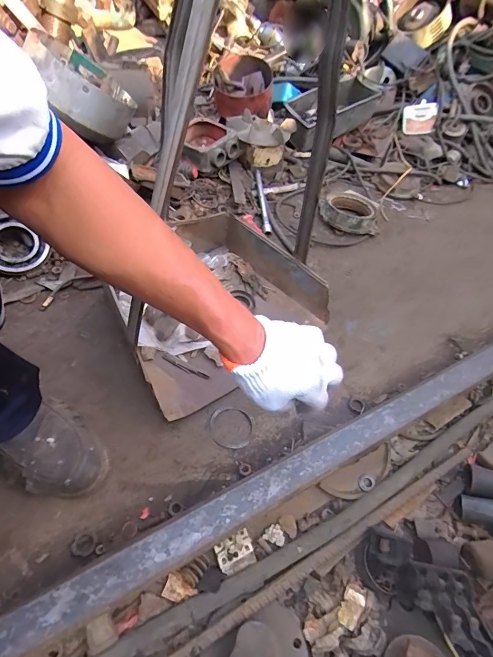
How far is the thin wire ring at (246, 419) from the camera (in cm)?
55.4
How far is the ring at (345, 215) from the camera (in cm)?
94.2
